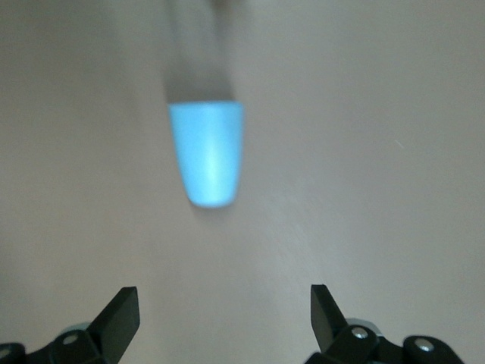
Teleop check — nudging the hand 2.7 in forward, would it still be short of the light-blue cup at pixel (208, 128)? yes
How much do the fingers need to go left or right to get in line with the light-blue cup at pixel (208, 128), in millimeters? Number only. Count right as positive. -24
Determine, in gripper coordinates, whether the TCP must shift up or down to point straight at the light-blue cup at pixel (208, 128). up
